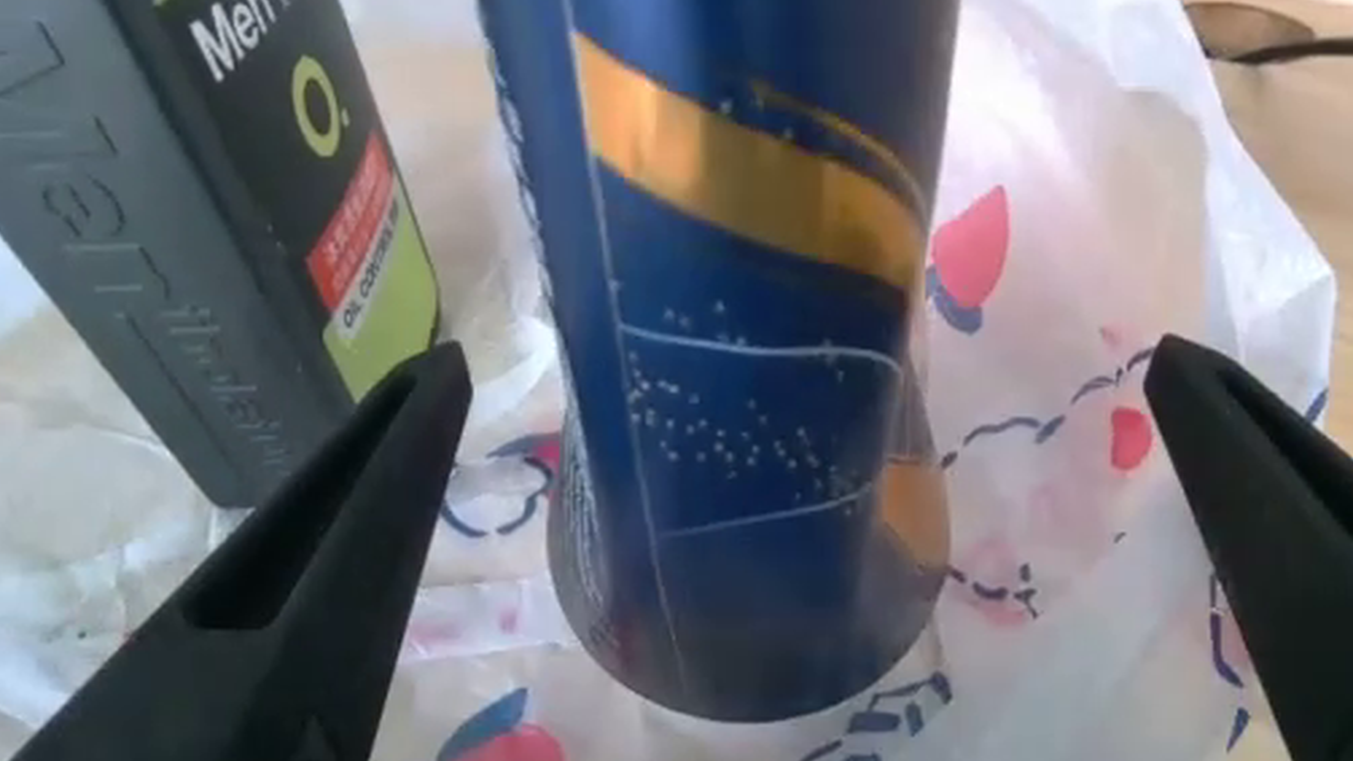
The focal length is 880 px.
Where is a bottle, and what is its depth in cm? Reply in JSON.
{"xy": [189, 216], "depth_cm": 12.0}
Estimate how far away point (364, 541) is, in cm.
8.6
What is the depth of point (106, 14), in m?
0.102
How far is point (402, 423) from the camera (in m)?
0.100
